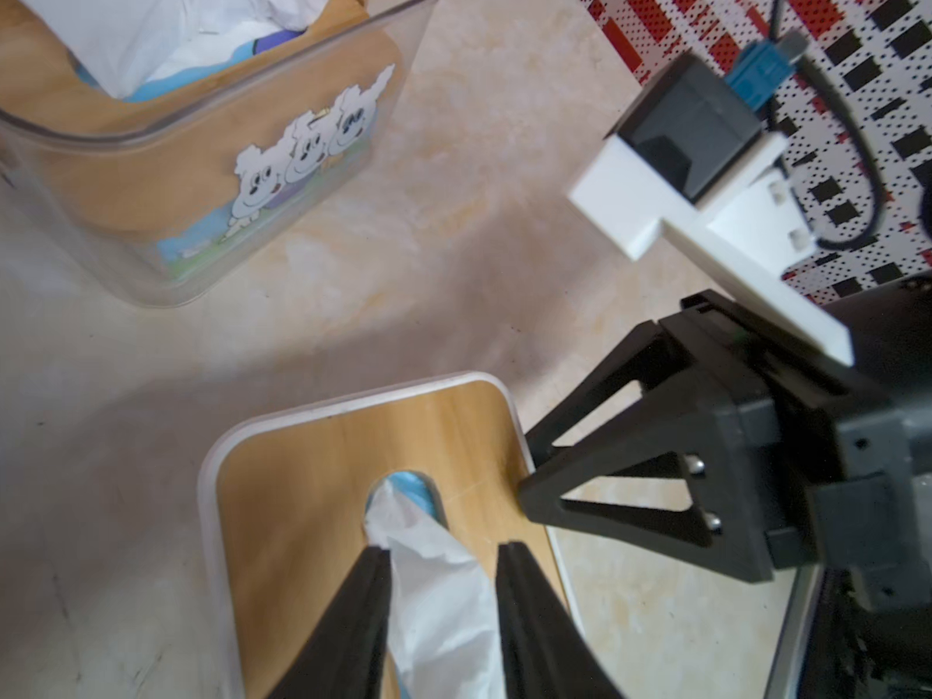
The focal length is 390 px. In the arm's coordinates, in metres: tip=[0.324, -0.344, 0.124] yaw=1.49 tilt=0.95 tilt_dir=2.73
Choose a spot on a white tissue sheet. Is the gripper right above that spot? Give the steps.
White tissue sheet: pixel (444, 622)
Going straight down, the gripper lands at: (345, 547)
Error right in the picture ~ 0.017 m
Error up in the picture ~ -0.018 m
Picture right, in the arm's axes = (cos(yaw), sin(yaw)) = (cos(1.49), sin(1.49)) = (0.081, 0.997)
Picture up, in the arm's axes = (-sin(yaw), cos(yaw)) = (-0.997, 0.081)
Move = error right * picture right + error up * picture up = 0.017 * (0.081, 0.997) + (-0.018) * (-0.997, 0.081) = (0.019, 0.015) m
New position = tip + move = (0.324, -0.344) + (0.019, 0.015) = (0.343, -0.329) m
Distance to move = sqrt(0.019**2 + 0.015**2) = 0.024 m
Lined up (within 0.02 m)? 0.024 >= 0.02, so no
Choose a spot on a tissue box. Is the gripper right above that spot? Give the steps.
Tissue box: pixel (160, 183)
Going straight down, the gripper lands at: (345, 547)
Error right in the picture ~ -0.089 m
Error up in the picture ~ 0.111 m
Picture right, in the arm's axes = (cos(yaw), sin(yaw)) = (cos(1.49), sin(1.49)) = (0.081, 0.997)
Picture up, in the arm's axes = (-sin(yaw), cos(yaw)) = (-0.997, 0.081)
Move = error right * picture right + error up * picture up = -0.089 * (0.081, 0.997) + 0.111 * (-0.997, 0.081) = (-0.118, -0.080) m
New position = tip + move = (0.324, -0.344) + (-0.118, -0.080) = (0.206, -0.424) m
Distance to move = sqrt((-0.118)**2 + (-0.080)**2) = 0.143 m
Lined up (within 0.02 m)? 0.143 >= 0.02, so no
